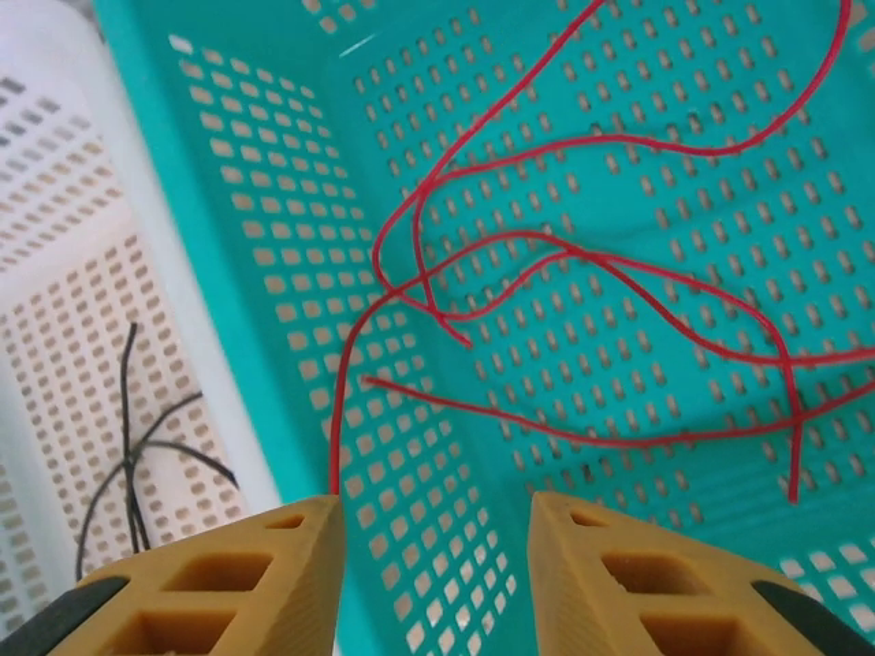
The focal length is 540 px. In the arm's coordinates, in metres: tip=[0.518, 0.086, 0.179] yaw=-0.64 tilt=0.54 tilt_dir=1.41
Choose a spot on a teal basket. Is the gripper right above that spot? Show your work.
Teal basket: pixel (293, 116)
Spot straight below the gripper: (534, 400)
Gap right in the image ≈ -0.099 m
Gap up in the image ≈ 0.126 m
Image right, in the arm's axes = (cos(yaw), sin(yaw)) = (cos(-0.64), sin(-0.64)) = (0.802, -0.597)
Image up, in the arm's axes = (-sin(yaw), cos(yaw)) = (0.597, 0.802)
Move = gap right × image right + gap up × image up = -0.099 × (0.802, -0.597) + 0.126 × (0.597, 0.802) = (-0.004, 0.160) m
Target = tip + move = (0.518, 0.086) + (-0.004, 0.160) = (0.514, 0.246) m
Length of the move = √((-0.004)² + 0.160²) = 0.160 m
Lined up (within 0.02 m)? 0.160 ≥ 0.02, so no
